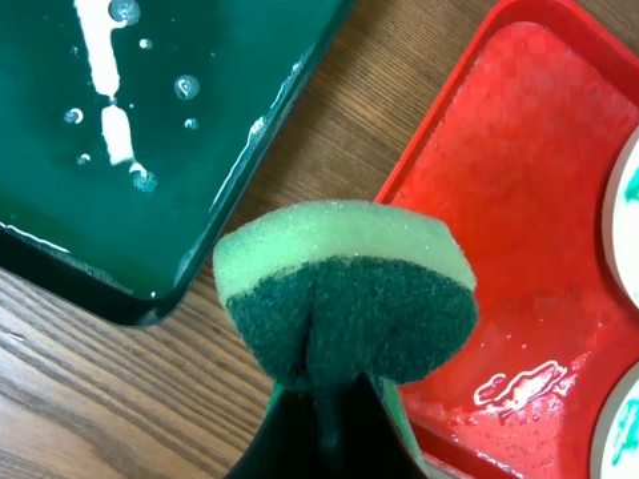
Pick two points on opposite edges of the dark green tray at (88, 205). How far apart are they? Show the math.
Actual size ≈ 16.2 cm
Opposite edges: (128, 25), (128, 325)
Size in the image = 325 - 25 = 300 px
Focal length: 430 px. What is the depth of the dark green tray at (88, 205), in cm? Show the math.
Depth = focal length × actual size / size in the image = 430 × 16.2 / 300 = 23.2 cm
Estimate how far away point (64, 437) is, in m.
0.24
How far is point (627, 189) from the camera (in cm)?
29.2
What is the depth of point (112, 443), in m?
0.25
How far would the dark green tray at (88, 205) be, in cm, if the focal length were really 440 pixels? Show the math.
Depth = focal length × actual size / size in the image = 440 × 16.2 / 300 = 23.8 cm
